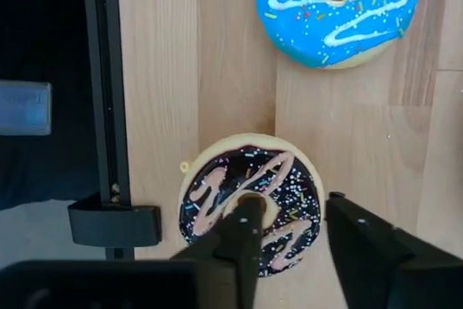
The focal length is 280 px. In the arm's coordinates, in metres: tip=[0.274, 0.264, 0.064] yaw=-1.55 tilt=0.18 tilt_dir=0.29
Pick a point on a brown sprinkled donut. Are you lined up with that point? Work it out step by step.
Brown sprinkled donut: at (293, 198)
Where the gripper would land: (291, 177)
Gap right in the picture ~ 0.002 m
Gap up in the picture ~ -0.012 m
Picture right, in the arm's axes = (cos(yaw), sin(yaw)) = (cos(-1.55), sin(-1.55)) = (0.021, -1.000)
Picture up, in the arm's axes = (-sin(yaw), cos(yaw)) = (1.000, 0.021)
Move = gap right * picture right + gap up * picture up = 0.002 * (0.021, -1.000) + (-0.012) * (1.000, 0.021) = (-0.012, -0.002) m
Target = tip + move = (0.274, 0.264) + (-0.012, -0.002) = (0.262, 0.262) m
Length of the move = sqrt((-0.012)**2 + (-0.002)**2) = 0.012 m
Lined up (within 0.02 m)? 0.012 < 0.02, so yes
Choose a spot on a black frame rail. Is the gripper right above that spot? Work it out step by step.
Black frame rail: at (103, 128)
Where the gripper would land: (291, 177)
Gap right in the picture ~ -0.116 m
Gap up in the picture ~ 0.022 m
Picture right, in the arm's axes = (cos(yaw), sin(yaw)) = (cos(-1.55), sin(-1.55)) = (0.021, -1.000)
Picture up, in the arm's axes = (-sin(yaw), cos(yaw)) = (1.000, 0.021)
Move = gap right * picture right + gap up * picture up = -0.116 * (0.021, -1.000) + 0.022 * (1.000, 0.021) = (0.020, 0.116) m
Target = tip + move = (0.274, 0.264) + (0.020, 0.116) = (0.294, 0.380) m
Length of the move = sqrt(0.020**2 + 0.116**2) = 0.118 m
Lined up (within 0.02 m)? 0.118 >= 0.02, so no
